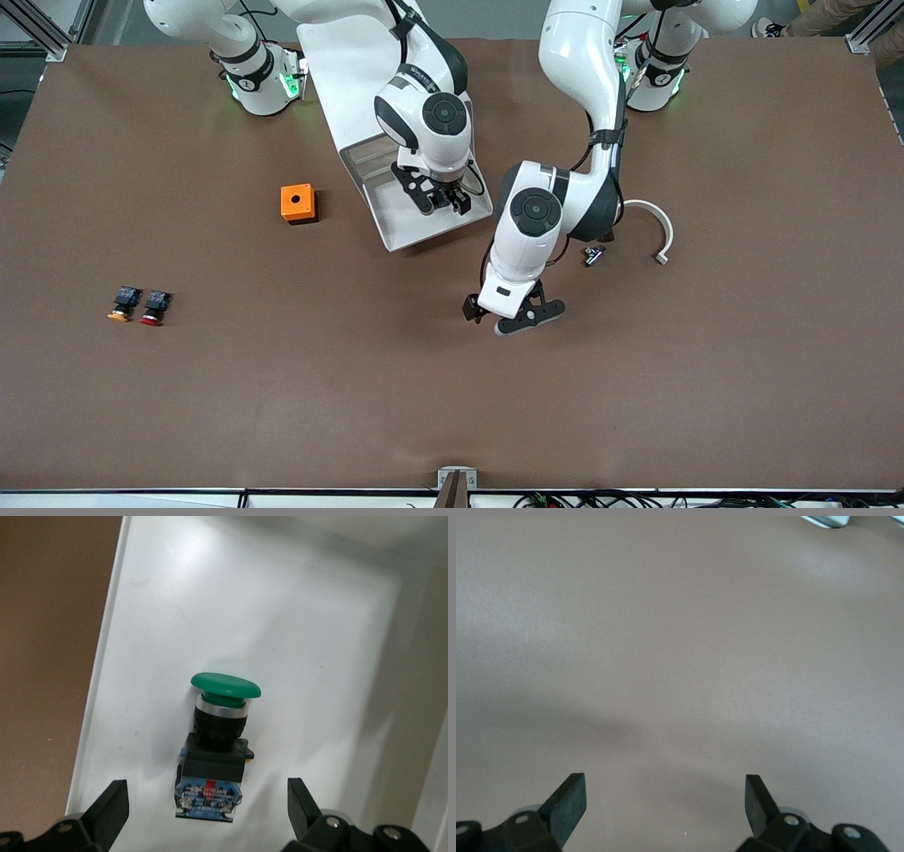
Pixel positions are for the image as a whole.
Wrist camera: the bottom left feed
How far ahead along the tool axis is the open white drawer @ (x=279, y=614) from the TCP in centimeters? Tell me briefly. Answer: 1.6 cm ahead.
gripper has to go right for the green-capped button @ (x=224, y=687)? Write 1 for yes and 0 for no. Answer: 1
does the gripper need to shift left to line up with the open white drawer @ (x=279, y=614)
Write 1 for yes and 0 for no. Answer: 0
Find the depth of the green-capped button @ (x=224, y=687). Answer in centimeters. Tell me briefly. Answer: Close to 13.7 cm.
